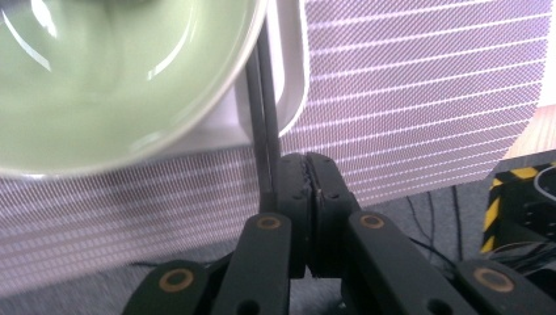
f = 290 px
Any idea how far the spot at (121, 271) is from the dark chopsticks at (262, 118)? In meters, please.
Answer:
0.93 m
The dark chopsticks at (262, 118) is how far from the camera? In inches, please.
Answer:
5 in
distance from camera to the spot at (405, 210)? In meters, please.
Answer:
1.02 m
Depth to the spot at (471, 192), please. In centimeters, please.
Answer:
105 cm
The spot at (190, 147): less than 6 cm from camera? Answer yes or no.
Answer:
no
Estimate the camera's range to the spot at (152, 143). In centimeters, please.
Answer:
8 cm
